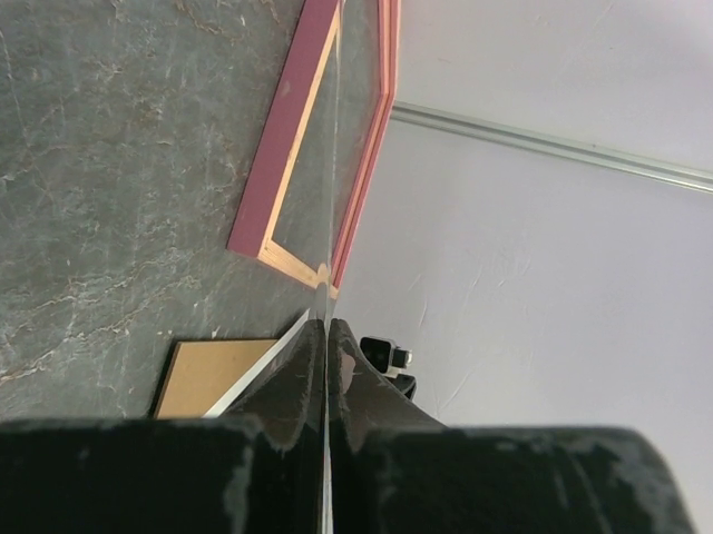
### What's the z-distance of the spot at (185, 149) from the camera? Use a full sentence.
From the lens, the spot at (185, 149) is about 20.5 cm away.

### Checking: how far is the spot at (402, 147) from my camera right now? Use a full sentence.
From the lens, the spot at (402, 147) is about 93.7 cm away.

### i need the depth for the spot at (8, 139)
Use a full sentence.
From the viewpoint of this photo, the spot at (8, 139) is 11.6 cm away.

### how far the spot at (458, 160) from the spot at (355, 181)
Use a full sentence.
The segment joining the spot at (458, 160) and the spot at (355, 181) has a length of 30.4 cm.

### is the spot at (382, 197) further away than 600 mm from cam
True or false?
True

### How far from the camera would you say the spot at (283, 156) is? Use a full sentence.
The spot at (283, 156) lies at roughly 28.6 cm from the camera.

